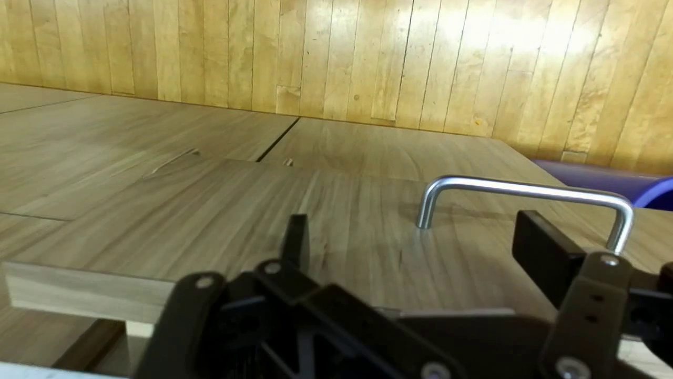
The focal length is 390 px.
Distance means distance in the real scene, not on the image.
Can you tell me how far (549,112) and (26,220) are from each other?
3.084ft

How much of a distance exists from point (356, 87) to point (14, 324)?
0.787 m

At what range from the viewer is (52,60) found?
0.953m

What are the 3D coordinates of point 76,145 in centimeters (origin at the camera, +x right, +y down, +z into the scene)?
(-33.7, -5.6, 49.4)

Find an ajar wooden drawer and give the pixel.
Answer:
(346, 220)

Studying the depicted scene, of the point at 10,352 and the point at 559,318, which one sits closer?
the point at 559,318

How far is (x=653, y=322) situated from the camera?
0.113 meters

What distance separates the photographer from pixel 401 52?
0.863m

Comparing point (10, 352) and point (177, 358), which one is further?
point (10, 352)

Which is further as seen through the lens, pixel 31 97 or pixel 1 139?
pixel 31 97

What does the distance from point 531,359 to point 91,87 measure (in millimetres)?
1136

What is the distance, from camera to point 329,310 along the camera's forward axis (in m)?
0.089

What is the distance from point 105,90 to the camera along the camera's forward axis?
0.961 metres

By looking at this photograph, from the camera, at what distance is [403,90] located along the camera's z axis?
88.6 cm

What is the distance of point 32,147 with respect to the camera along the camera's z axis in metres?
0.468

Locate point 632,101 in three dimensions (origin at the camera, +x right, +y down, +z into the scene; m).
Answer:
(0.648, -0.195, 0.852)

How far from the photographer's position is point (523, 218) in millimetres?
153

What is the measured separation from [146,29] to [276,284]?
0.998 metres
